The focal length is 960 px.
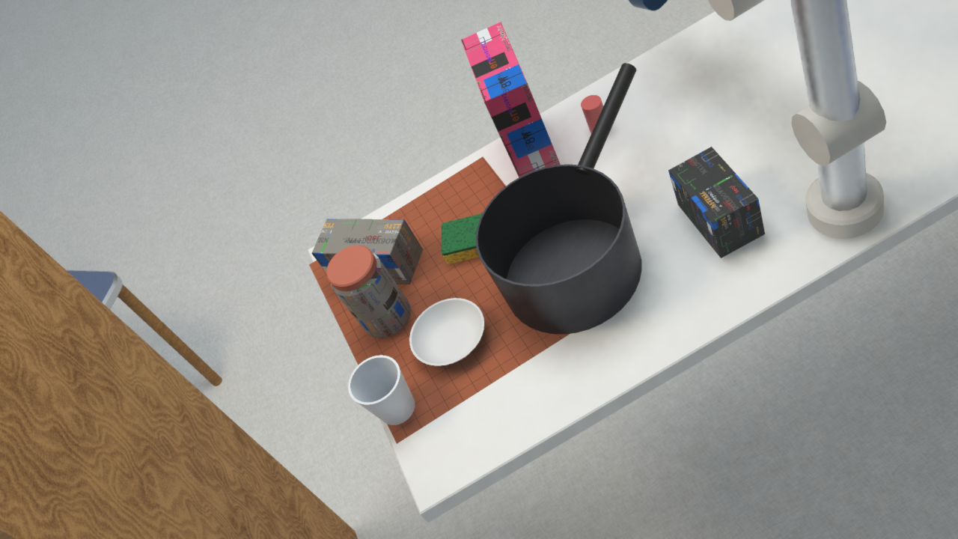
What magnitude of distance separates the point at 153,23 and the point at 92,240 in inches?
44.72

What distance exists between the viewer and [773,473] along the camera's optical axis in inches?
74.16

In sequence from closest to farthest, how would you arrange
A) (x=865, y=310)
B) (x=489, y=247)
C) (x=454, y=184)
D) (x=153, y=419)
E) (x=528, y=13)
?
1. (x=489, y=247)
2. (x=153, y=419)
3. (x=454, y=184)
4. (x=865, y=310)
5. (x=528, y=13)

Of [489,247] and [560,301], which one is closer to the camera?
[560,301]

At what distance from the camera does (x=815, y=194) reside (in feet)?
4.024

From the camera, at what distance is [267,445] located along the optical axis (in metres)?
2.350

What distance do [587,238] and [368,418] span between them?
1105 mm

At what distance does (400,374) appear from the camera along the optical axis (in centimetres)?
123.0

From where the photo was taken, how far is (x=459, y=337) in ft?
4.339

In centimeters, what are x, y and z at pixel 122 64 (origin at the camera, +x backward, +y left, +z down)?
(-369.6, 136.7, -78.4)

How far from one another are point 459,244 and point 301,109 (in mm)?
1880

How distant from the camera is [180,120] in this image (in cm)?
332.9

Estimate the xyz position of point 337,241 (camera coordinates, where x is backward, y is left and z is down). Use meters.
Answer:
(-1.416, 0.207, -0.041)

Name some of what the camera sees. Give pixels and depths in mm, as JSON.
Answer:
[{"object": "jar", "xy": [368, 291], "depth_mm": 1290}]

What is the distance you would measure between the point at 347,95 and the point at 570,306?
2038 mm

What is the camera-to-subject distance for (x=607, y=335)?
4.097 feet

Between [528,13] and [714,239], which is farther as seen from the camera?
[528,13]

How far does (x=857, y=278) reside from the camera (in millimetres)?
2077
